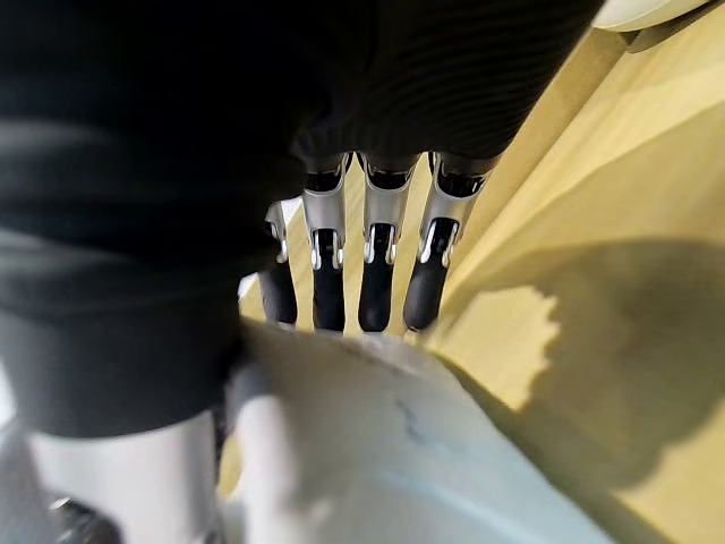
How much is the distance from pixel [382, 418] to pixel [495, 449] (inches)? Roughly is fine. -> 1 in
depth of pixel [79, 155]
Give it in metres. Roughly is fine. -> 0.04 m
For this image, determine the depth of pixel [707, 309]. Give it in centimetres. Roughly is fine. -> 6 cm
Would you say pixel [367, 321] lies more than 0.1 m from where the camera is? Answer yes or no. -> yes
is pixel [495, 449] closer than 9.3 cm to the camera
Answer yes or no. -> yes
